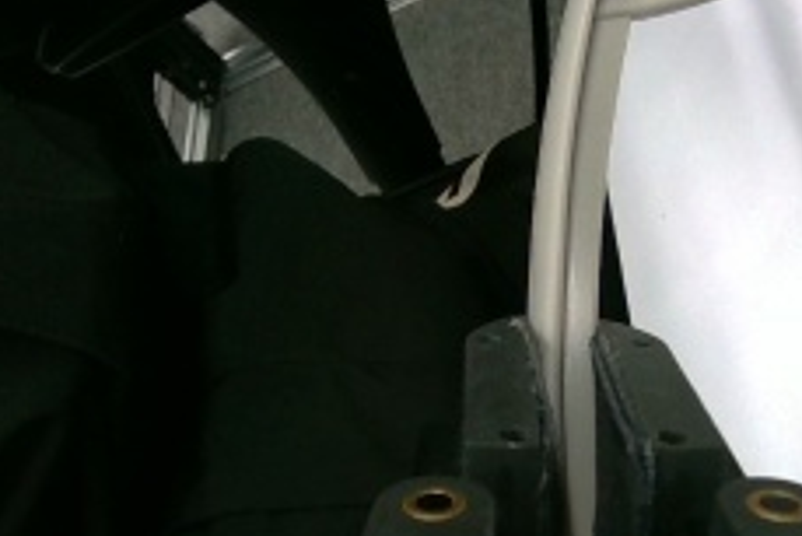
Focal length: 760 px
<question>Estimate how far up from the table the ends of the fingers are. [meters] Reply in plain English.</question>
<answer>I'd estimate 0.103 m.</answer>
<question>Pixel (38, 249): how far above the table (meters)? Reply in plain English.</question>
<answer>Its height is 0.072 m.</answer>
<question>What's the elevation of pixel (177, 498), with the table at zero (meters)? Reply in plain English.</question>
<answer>It's 0.000 m up.</answer>
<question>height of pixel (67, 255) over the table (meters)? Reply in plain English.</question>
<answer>It's 0.064 m up.</answer>
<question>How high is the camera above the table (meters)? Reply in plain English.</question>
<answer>It's 0.202 m up.</answer>
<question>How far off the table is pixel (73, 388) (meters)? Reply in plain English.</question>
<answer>It's 0.055 m up.</answer>
